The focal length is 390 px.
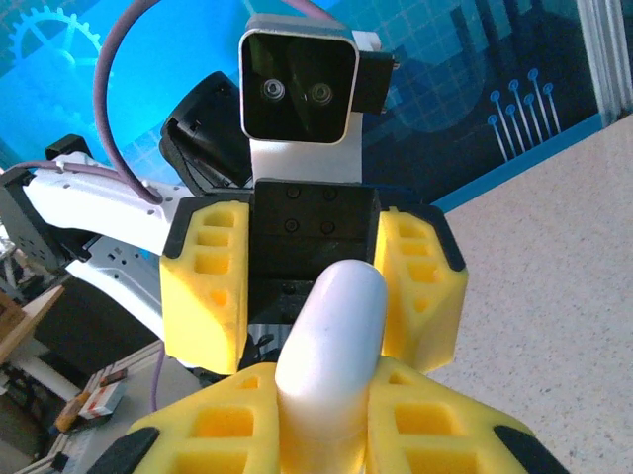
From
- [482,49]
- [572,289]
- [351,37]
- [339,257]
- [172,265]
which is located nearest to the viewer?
[172,265]

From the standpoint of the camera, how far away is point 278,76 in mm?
139

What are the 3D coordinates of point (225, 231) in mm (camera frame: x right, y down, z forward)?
(-31, -3, 131)

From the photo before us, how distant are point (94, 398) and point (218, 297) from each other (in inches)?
37.00

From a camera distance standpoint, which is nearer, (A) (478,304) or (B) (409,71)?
(A) (478,304)

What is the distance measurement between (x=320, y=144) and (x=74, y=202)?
299 mm

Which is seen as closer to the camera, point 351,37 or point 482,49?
point 351,37

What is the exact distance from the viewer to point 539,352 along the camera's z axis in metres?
0.433

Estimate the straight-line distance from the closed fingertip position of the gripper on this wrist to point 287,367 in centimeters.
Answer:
1.9

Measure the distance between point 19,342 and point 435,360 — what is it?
224.6 cm

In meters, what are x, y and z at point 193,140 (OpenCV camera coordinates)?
(-0.084, -0.068, 0.261)

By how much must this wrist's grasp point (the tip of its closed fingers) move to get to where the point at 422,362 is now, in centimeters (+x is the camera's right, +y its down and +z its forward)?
(2.8, 0.0, 1.6)

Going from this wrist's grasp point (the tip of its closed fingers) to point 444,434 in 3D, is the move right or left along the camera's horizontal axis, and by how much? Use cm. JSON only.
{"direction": "right", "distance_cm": 2.1}

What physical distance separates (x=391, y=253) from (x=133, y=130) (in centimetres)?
69.9

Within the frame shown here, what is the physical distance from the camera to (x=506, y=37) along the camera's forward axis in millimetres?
670

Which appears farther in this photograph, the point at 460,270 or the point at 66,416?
the point at 66,416

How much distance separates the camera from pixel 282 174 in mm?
181

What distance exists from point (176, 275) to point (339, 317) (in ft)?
0.172

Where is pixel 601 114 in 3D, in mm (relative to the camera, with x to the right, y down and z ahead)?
(546, -245, 737)

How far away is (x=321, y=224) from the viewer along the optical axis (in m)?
0.173

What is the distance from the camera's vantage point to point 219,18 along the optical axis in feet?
2.042

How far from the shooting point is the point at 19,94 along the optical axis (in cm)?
65.2

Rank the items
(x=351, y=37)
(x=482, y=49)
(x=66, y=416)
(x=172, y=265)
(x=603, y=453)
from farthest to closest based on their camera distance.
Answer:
(x=66, y=416)
(x=482, y=49)
(x=603, y=453)
(x=351, y=37)
(x=172, y=265)

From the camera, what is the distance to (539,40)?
2.224 feet

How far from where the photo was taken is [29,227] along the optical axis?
1.260 ft

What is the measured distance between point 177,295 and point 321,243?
7.8 centimetres

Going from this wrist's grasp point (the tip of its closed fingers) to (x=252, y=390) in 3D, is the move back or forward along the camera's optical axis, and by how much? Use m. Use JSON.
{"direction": "back", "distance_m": 0.018}
